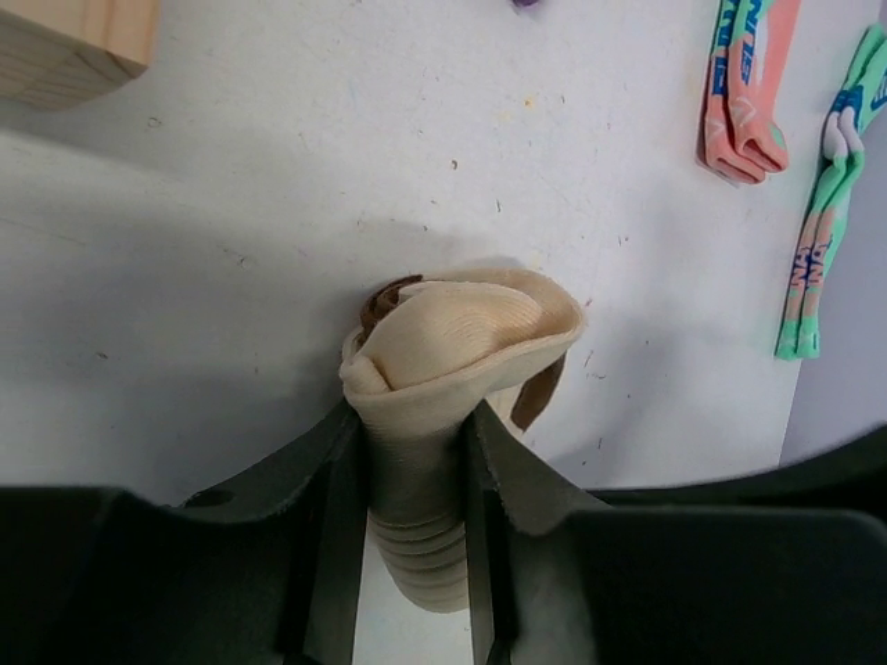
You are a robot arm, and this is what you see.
Looking at this photo, what's the depth of the beige ribbed roll?
A. 19.1 centimeters B. 31.4 centimeters C. 11.6 centimeters
C. 11.6 centimeters
Checking alignment with the beige ribbed roll: does the arm go left or right?
A. left B. right
B. right
